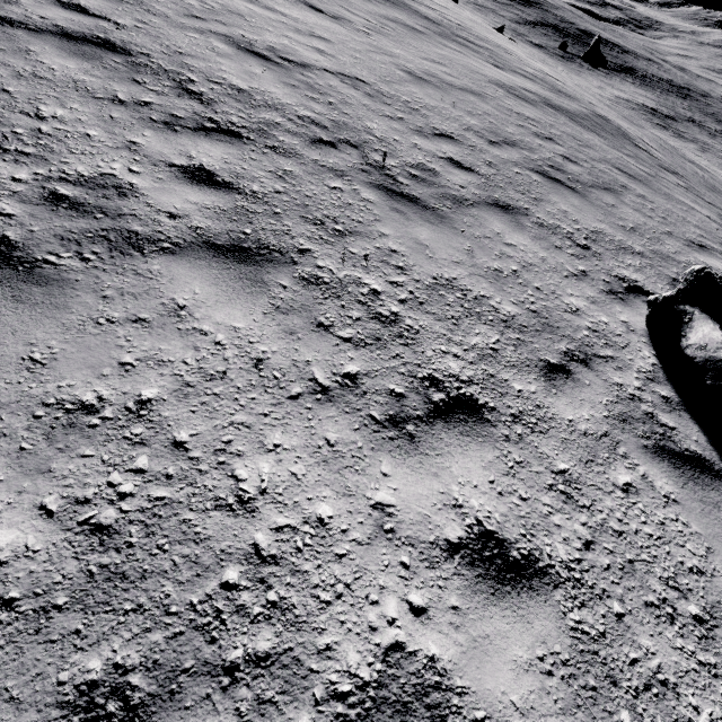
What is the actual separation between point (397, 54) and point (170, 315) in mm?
10347

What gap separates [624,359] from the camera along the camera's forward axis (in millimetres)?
3945

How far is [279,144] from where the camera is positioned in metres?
4.47

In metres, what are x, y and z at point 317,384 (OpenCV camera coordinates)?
(-0.31, 0.16, 2.54)

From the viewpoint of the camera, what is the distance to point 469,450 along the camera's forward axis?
8.48 ft

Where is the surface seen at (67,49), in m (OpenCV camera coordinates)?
(-3.47, -3.68, 4.26)

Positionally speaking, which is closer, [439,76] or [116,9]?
[116,9]

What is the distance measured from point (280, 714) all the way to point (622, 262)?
6696mm

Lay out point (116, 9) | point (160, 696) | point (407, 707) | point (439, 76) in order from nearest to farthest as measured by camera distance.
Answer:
point (160, 696)
point (407, 707)
point (116, 9)
point (439, 76)

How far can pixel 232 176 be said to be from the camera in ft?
12.4

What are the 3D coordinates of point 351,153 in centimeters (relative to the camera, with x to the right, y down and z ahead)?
(-13, -283, 494)

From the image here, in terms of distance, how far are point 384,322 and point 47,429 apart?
2333 mm

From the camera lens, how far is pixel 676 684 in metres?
2.01

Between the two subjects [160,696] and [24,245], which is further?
[24,245]

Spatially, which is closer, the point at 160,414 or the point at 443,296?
the point at 160,414

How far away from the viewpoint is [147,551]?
1.68 meters

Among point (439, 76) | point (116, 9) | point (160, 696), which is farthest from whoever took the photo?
point (439, 76)

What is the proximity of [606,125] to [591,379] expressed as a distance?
15.2m

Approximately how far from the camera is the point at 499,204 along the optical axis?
215 inches

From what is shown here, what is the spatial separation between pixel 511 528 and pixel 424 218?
361 cm

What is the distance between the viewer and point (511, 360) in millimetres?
3371

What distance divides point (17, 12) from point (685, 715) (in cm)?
891

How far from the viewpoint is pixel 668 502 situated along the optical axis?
285 cm
